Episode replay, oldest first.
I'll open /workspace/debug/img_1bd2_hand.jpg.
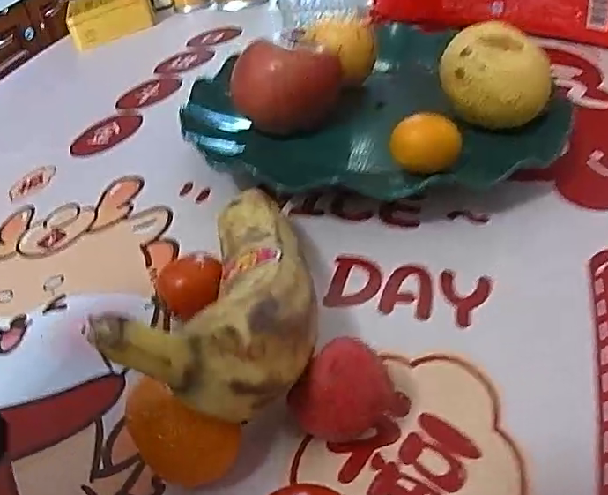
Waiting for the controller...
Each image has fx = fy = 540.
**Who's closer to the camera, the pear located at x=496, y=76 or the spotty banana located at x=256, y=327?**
The spotty banana is closest.

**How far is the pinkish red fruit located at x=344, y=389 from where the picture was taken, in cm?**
It's roughly 15.8 cm from the lens.

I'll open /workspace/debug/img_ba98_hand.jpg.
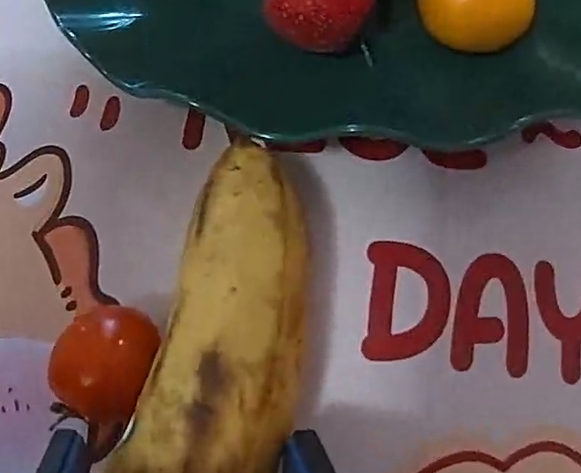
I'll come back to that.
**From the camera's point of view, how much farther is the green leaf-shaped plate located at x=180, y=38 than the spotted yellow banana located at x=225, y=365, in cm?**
Estimated 5.6 cm.

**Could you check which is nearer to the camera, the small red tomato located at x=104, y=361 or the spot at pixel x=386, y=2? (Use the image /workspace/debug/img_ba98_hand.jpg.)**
The small red tomato located at x=104, y=361 is closest.

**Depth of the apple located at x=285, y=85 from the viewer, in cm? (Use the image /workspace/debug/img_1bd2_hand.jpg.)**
It's 29.7 cm away.

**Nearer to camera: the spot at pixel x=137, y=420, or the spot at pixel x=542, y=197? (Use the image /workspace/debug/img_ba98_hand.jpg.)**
The spot at pixel x=137, y=420, I think.

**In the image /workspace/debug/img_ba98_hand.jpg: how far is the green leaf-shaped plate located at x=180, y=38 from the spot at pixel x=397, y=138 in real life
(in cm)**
Looks like 8.0 cm.

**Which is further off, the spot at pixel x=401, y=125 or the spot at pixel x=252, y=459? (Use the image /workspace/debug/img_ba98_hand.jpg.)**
My answer is the spot at pixel x=401, y=125.

